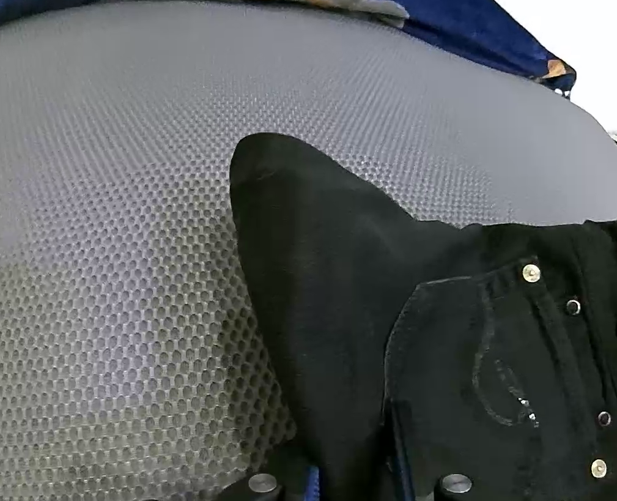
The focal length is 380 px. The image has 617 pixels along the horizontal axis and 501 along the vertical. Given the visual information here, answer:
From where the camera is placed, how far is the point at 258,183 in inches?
5.75

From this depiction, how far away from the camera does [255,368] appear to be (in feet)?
0.513

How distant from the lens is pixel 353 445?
103mm

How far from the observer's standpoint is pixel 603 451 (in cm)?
12.3

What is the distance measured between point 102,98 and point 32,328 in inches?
6.83

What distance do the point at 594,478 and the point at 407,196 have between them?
20.4cm

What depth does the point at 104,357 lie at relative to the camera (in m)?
0.142

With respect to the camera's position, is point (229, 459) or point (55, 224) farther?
point (55, 224)

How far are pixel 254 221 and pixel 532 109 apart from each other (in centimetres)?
47.3

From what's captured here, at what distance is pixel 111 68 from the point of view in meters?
0.254

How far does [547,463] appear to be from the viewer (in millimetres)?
119

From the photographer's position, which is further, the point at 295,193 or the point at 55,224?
the point at 55,224

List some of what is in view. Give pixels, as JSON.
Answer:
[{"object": "grey honeycomb-mesh mattress", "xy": [81, 265]}]

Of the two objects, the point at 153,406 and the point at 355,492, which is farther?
the point at 153,406

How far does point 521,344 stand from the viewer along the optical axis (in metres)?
0.148

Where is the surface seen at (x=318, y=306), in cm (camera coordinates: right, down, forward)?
(0.3, 1.8, 12.3)

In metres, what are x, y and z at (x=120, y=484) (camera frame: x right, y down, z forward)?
(-0.078, 0.086, 0.114)
